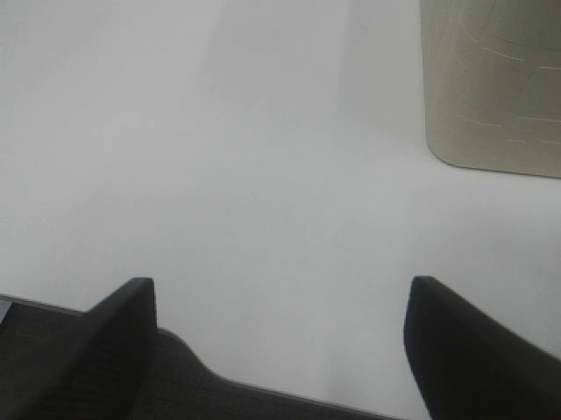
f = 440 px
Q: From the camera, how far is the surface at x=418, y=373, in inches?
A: Approximately 4.4 in
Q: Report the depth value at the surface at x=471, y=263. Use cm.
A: Approximately 35.6 cm
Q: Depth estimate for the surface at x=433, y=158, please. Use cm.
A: Approximately 41.3 cm
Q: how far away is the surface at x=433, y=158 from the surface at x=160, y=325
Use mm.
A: Approximately 280 mm
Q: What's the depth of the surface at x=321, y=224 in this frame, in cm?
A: Approximately 37.5 cm
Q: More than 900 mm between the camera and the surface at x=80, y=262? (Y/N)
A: N
